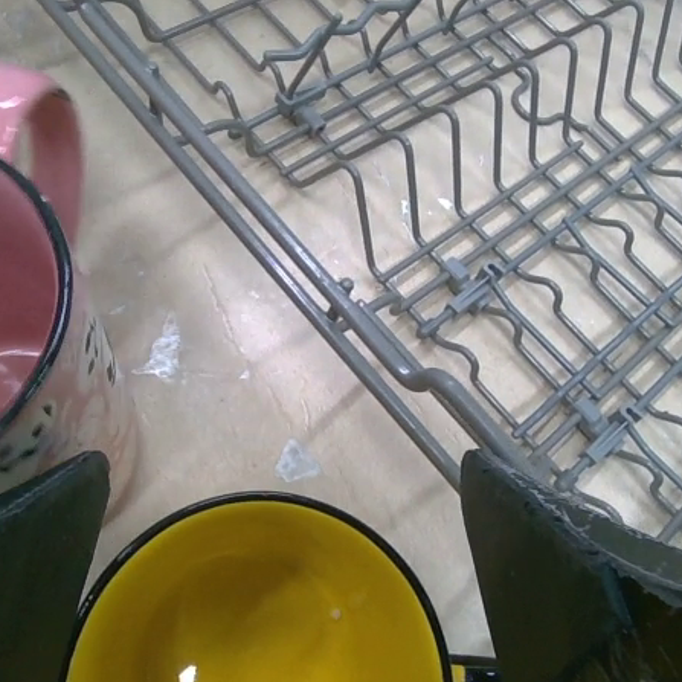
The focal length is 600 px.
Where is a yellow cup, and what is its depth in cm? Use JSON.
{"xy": [258, 611], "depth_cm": 19.2}
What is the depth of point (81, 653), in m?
0.13
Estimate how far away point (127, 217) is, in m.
0.26
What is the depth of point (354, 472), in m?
0.24
